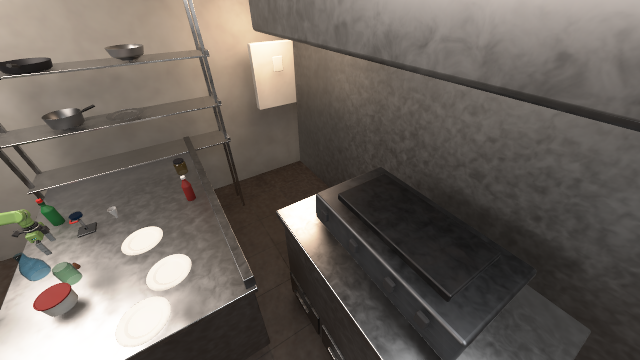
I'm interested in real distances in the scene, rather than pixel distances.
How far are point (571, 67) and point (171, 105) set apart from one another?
2724 millimetres

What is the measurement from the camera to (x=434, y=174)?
6.236 ft

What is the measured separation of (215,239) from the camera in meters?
1.634

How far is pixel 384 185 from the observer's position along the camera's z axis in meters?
1.490

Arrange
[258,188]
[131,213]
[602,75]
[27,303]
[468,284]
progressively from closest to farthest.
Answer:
[602,75]
[468,284]
[27,303]
[131,213]
[258,188]

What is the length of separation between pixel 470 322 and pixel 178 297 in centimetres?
139.0

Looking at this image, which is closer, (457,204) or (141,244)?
(141,244)

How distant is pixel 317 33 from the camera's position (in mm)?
804

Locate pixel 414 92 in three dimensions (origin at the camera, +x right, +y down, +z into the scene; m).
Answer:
(0.699, -0.647, 1.810)

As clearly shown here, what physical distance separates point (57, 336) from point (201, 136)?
1934 mm

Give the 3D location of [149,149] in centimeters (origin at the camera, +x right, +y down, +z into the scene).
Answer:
(-170.6, -30.5, 245.0)

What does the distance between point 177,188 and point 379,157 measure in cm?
183.2

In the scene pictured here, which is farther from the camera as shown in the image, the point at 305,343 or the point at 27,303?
the point at 305,343

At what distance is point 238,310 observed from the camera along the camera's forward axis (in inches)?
56.75

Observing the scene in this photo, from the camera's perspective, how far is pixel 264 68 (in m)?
2.713

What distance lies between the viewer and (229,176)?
3.512m

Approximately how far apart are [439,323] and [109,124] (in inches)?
103.06

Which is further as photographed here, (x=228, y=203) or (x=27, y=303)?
(x=228, y=203)

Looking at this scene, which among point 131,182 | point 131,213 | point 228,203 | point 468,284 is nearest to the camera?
point 468,284

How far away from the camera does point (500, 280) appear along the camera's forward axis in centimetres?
104.5

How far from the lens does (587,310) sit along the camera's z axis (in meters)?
1.345

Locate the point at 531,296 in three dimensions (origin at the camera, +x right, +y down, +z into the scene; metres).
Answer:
(1.038, 0.572, 1.202)

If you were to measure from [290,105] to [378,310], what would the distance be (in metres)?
2.936
